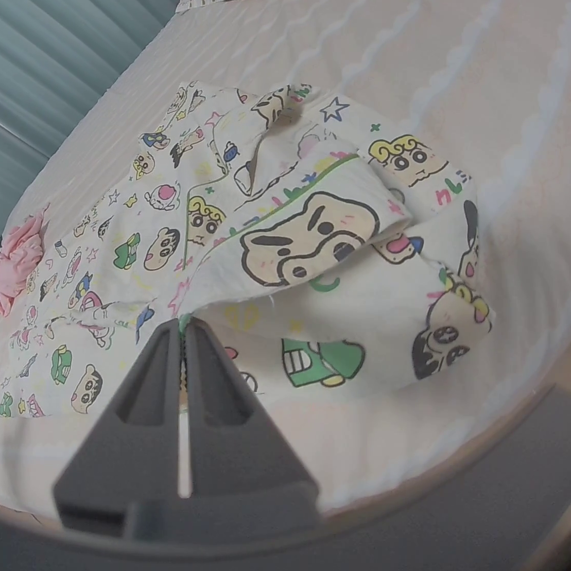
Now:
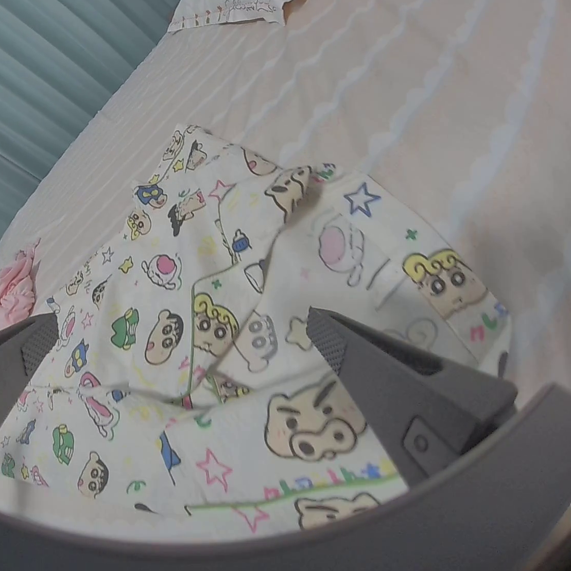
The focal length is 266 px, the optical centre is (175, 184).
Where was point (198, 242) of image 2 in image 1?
[195, 166]
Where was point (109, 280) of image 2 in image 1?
[114, 216]
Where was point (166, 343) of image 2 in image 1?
[163, 253]
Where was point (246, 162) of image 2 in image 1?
[239, 97]
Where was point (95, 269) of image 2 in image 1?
[102, 210]
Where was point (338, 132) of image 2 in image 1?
[317, 68]
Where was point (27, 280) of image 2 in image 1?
[35, 237]
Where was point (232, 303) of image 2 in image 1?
[223, 204]
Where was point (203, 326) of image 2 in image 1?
[196, 222]
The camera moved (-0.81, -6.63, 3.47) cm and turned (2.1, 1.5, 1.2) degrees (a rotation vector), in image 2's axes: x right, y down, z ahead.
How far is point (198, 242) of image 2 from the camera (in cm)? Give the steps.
In image 1: (195, 166)
Lens distortion: small
Corrected for the turn = (195, 166) rotated by (-2.1, -1.5, -1.2) degrees = (188, 175)
Disparity in y = 175 − 242 = -67 px
Pixels from centre = 175 − 184 = -9 px
Depth = (focal length × move down − pixels from centre × move ahead) / disparity = (266 × (-6.63) − (-9) × 3.47) / (-67) = (-1763.58 − (-31.23)) / (-67) = -1732.35 / (-67) = 25.9 cm
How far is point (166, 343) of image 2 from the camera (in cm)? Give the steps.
In image 1: (163, 253)
Lens distortion: too large to triangulate
Depth by eye ≈ 21.9 cm
